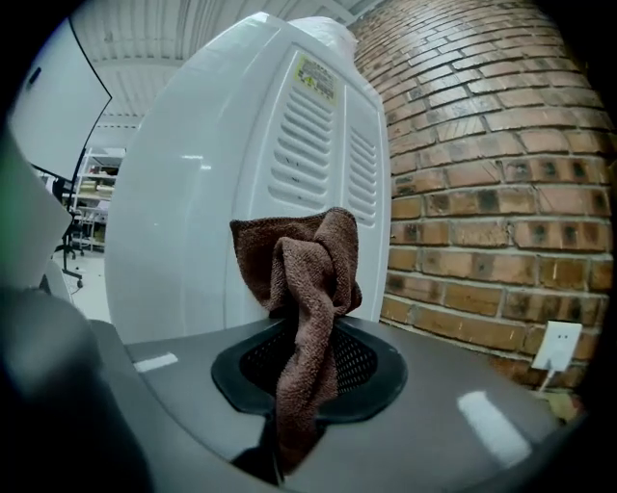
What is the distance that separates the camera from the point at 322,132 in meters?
0.12

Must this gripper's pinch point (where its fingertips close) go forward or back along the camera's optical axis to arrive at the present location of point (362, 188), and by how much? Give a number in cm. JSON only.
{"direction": "forward", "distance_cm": 4.9}

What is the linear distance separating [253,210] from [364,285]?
5.66 inches

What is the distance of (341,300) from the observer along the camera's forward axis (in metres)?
0.09

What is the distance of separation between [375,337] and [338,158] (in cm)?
15.0

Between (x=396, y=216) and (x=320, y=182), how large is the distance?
0.949 feet

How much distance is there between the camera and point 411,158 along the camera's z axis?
0.960ft

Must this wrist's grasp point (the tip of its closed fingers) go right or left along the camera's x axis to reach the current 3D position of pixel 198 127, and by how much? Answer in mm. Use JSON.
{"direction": "left", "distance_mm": 64}

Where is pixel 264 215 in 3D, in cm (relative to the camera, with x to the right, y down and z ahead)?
(-3.0, -1.8, 9.3)

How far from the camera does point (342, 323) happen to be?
0.08 meters

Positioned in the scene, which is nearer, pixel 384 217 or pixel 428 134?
pixel 384 217

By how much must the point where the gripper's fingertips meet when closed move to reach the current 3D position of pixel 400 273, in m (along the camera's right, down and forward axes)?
(0.217, 0.021, 0.198)

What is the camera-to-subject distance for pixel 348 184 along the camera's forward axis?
140 millimetres

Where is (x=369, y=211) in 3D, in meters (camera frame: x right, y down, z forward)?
(0.070, -0.037, 0.163)

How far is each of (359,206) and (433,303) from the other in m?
0.27

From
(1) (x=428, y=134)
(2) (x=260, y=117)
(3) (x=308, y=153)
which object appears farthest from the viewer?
(1) (x=428, y=134)

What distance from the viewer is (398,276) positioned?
1.009 feet

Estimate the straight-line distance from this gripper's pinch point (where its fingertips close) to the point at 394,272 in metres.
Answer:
0.29

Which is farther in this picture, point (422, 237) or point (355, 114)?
point (422, 237)

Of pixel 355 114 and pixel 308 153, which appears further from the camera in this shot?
pixel 355 114

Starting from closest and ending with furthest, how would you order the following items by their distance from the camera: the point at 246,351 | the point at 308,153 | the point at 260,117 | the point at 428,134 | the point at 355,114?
the point at 246,351 → the point at 260,117 → the point at 308,153 → the point at 355,114 → the point at 428,134

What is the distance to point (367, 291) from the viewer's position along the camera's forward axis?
166 mm

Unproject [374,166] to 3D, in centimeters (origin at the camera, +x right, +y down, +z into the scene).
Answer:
(8.4, -10.1, 17.1)

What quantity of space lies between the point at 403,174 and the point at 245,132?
373 mm

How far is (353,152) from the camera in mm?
145

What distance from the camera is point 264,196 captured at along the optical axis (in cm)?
9.2

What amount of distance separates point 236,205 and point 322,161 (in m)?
0.08
